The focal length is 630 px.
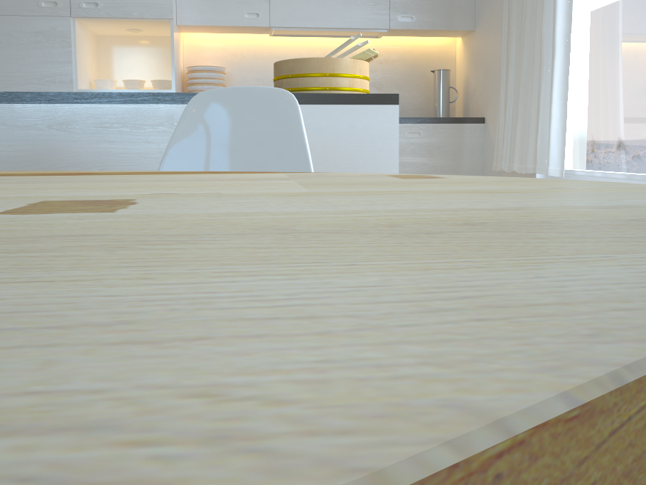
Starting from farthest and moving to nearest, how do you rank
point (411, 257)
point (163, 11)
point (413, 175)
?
1. point (163, 11)
2. point (413, 175)
3. point (411, 257)

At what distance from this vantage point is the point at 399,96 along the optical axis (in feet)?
15.1

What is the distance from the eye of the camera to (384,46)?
14.9 ft

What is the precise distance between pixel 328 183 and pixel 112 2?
11.9 feet

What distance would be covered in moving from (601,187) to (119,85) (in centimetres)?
429

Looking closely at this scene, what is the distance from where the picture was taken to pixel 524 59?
322cm

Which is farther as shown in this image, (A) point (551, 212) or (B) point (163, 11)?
(B) point (163, 11)

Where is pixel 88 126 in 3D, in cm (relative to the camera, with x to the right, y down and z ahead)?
(-79, -39, 210)

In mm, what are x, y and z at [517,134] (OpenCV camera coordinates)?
(1031, -569, 3288)

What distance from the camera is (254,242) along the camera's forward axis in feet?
0.78

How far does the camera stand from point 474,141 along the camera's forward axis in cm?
412

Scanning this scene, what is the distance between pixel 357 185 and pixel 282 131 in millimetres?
837

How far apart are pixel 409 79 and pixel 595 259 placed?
459 cm

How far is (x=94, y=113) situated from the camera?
210 centimetres

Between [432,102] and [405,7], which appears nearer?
[405,7]

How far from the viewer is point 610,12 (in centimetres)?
280

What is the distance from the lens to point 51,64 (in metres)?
3.73

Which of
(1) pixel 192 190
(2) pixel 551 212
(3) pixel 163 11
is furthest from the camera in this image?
(3) pixel 163 11

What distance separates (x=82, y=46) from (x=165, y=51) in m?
0.63

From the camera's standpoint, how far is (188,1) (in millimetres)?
3958

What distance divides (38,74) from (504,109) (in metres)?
2.79

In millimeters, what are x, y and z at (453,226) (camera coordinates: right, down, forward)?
(58, -7, 279)
